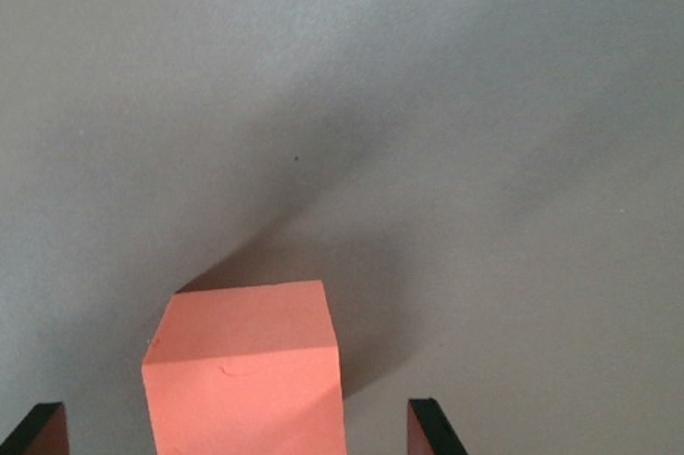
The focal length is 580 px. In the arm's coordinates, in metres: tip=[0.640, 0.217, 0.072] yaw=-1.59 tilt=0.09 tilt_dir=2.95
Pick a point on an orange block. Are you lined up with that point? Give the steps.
Orange block: at (248, 400)
Spot straight below the gripper: (239, 406)
Error right in the picture ≈ 0.003 m
Error up in the picture ≈ 0.002 m
Picture right, in the arm's axes = (cos(yaw), sin(yaw)) = (cos(-1.59), sin(-1.59)) = (-0.019, -1.000)
Picture up, in the arm's axes = (-sin(yaw), cos(yaw)) = (1.000, -0.019)
Move = error right × picture right + error up × picture up = 0.003 × (-0.019, -1.000) + 0.002 × (1.000, -0.019) = (0.002, -0.003) m
Goal = tip + move = (0.640, 0.217) + (0.002, -0.003) = (0.642, 0.214) m
Length of the move = √(0.002² + (-0.003)²) = 0.004 m
Lined up (within 0.02 m)? 0.004 < 0.02, so yes
